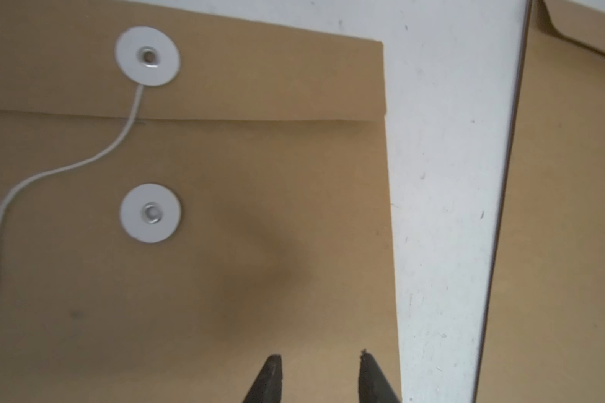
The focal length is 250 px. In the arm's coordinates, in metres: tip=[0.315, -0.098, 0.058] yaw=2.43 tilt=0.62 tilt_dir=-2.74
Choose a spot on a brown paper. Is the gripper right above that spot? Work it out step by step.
Brown paper: at (130, 333)
Spot straight below the gripper: (284, 325)
Gap right in the picture ≈ -0.071 m
Gap up in the picture ≈ 0.002 m
Picture right, in the arm's axes = (cos(yaw), sin(yaw)) = (cos(2.43), sin(2.43)) = (-0.757, 0.653)
Picture up, in the arm's axes = (-sin(yaw), cos(yaw)) = (-0.653, -0.757)
Move = gap right × picture right + gap up × picture up = -0.071 × (-0.757, 0.653) + 0.002 × (-0.653, -0.757) = (0.052, -0.048) m
Target = tip + move = (0.315, -0.098) + (0.052, -0.048) = (0.367, -0.146) m
Distance to move = √(0.052² + (-0.048)²) = 0.071 m
Lined up (within 0.02 m)? 0.071 ≥ 0.02, so no
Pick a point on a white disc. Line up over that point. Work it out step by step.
White disc: at (151, 205)
Spot straight below the gripper: (284, 325)
Gap right in the picture ≈ -0.063 m
Gap up in the picture ≈ 0.056 m
Picture right, in the arm's axes = (cos(yaw), sin(yaw)) = (cos(2.43), sin(2.43)) = (-0.757, 0.653)
Picture up, in the arm's axes = (-sin(yaw), cos(yaw)) = (-0.653, -0.757)
Move = gap right × picture right + gap up × picture up = -0.063 × (-0.757, 0.653) + 0.056 × (-0.653, -0.757) = (0.011, -0.084) m
Target = tip + move = (0.315, -0.098) + (0.011, -0.084) = (0.326, -0.182) m
Distance to move = √(0.011² + (-0.084)²) = 0.085 m
Lined up already (within 0.02 m)? 0.085 ≥ 0.02, so no
